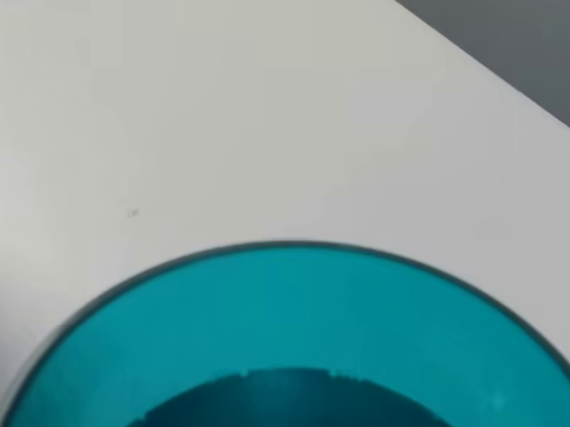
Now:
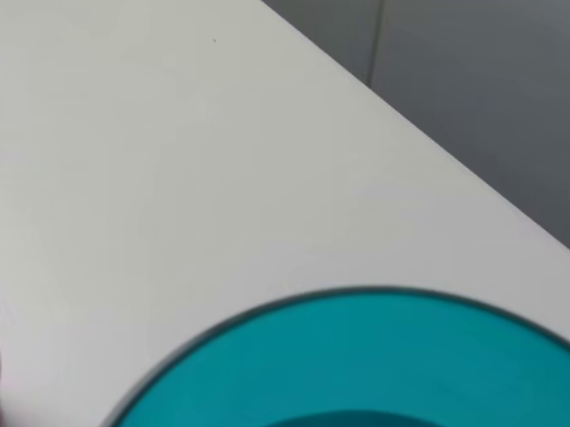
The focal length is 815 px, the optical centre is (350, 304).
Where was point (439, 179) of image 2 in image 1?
[408, 40]
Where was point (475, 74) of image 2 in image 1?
out of view
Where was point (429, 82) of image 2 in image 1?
out of view
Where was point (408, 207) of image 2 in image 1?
[373, 66]
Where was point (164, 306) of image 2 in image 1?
[100, 154]
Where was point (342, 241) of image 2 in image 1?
[300, 96]
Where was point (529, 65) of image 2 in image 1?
out of view
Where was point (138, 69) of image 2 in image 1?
out of view
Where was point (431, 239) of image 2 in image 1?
[397, 97]
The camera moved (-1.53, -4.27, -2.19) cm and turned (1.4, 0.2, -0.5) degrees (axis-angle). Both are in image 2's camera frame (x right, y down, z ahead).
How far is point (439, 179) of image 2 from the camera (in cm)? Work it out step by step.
In image 1: (408, 40)
Lens distortion: small
Without the rotation = (408, 40) rotated by (-1.4, -0.2, 0.5) degrees = (407, 62)
Disparity in y = 62 - 179 = -117 px
Pixels from centre = 62 - 304 = -242 px
Depth = (focal length * move down - pixels from centre * move ahead) / disparity = (815 * (-4.27) - (-242) * (-2.19)) / (-117) = (-3480.05 - 529.98) / (-117) = -4010.03 / (-117) = 34.3 cm
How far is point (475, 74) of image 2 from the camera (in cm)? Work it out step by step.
In image 1: out of view, so can't triangulate
Estimated depth: about 51.5 cm
